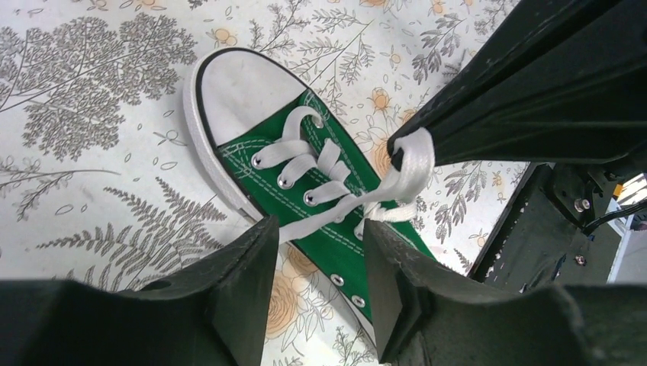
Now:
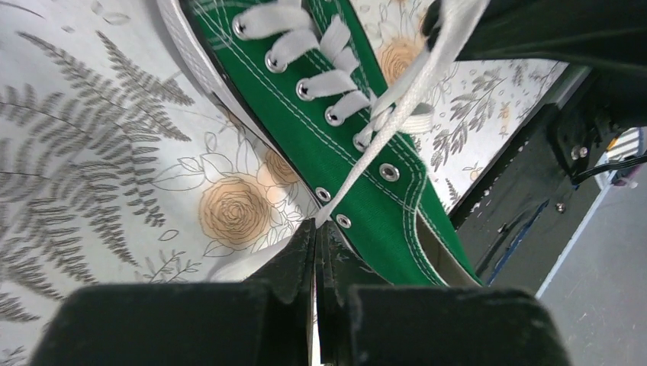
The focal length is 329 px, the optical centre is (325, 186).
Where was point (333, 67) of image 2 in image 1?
[329, 179]
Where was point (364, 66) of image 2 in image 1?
[357, 170]
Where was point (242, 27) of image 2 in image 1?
[258, 161]
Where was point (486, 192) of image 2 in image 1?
[497, 255]
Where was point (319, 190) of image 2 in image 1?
[333, 276]
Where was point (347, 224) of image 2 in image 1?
[361, 303]
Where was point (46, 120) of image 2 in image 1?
[120, 248]
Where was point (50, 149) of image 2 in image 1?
[122, 269]
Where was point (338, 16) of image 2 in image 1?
[329, 138]
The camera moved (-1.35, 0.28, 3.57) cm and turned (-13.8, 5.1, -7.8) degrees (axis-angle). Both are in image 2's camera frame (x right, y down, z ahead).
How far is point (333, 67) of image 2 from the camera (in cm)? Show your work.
In image 1: (329, 179)
Lens distortion: small
Without the rotation = (329, 179) rotated by (13.8, -5.1, 7.8) degrees = (306, 96)
Shift in y = 96 − 67 = 29 px
Pixels from centre = 96 − 186 = -90 px
Depth = (focal length × move down − pixels from centre × move ahead) / shift = (329 × 0.28 − (-90) × 3.57) / 29 = (92.12 − (-321.3)) / 29 = 413.42 / 29 = 14.3 cm
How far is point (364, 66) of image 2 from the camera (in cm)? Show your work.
In image 1: (357, 170)
Lens distortion: small
Without the rotation = (357, 170) rotated by (13.8, -5.1, 7.8) degrees = (336, 91)
Shift in x = 336 − 364 = -28 px
Pixels from centre = 336 − 325 = 11 px
Depth = (focal length × move right − pixels from centre × move ahead) / shift = (329 × (-1.35) − 11 × 3.57) / (-28) = (-444.15 − 39.27) / (-28) = -483.42 / (-28) = 17.3 cm
